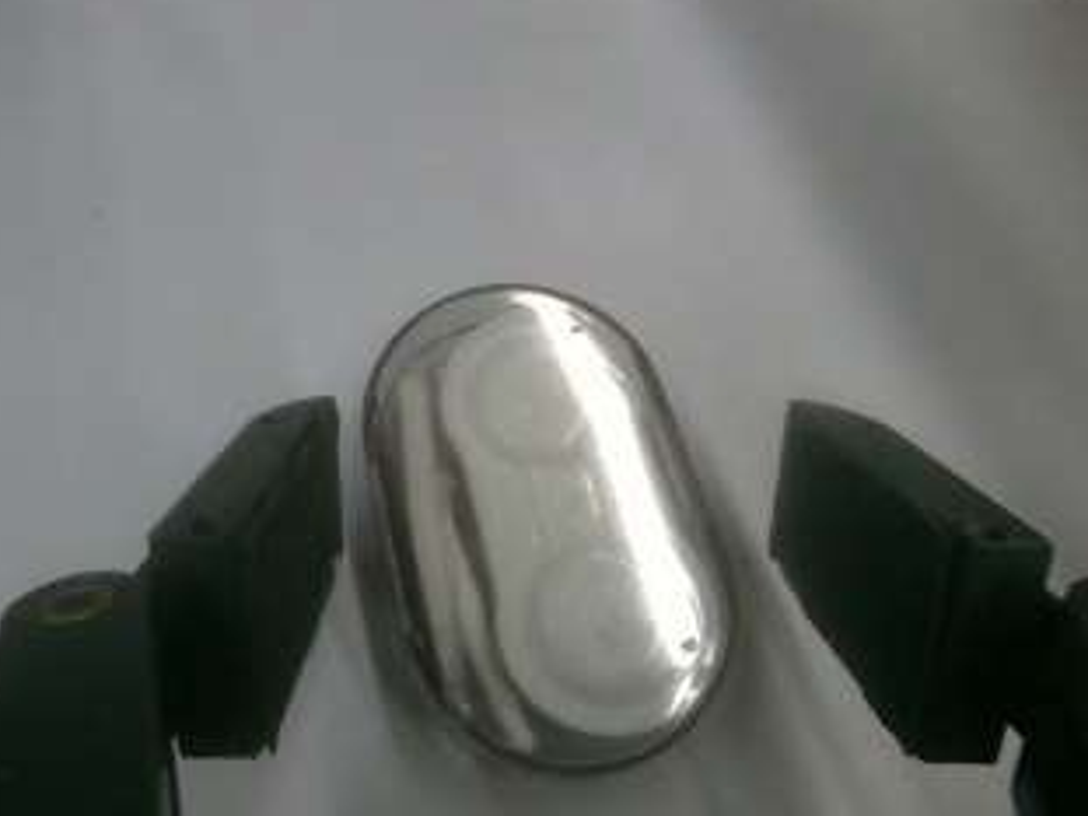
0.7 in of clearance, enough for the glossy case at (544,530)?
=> no
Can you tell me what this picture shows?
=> A shiny, see-through oval case with white pieces inside rests on a pale surface between two dark gripper fingers.
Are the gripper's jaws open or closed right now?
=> They are open.
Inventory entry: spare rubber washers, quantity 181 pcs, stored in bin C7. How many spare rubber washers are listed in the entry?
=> The entry lists 181 pieces.
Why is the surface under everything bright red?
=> The surface isn't red; it is a pale whitish-grey.
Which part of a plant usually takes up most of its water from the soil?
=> The roots take up most of a plant's water from the soil.
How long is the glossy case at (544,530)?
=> approx. 2.5 in
